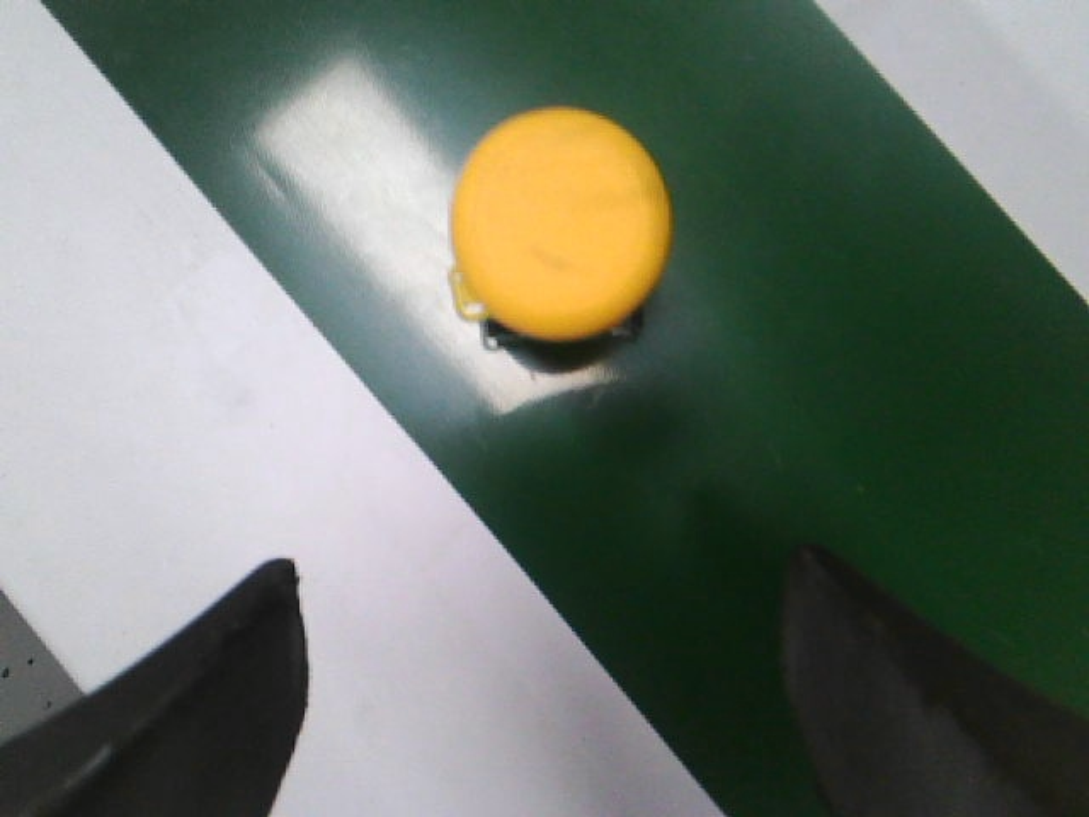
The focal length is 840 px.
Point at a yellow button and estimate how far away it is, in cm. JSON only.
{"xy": [562, 225], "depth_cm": 14.2}
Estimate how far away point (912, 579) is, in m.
0.208
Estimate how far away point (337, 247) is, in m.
0.216
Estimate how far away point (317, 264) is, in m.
0.216
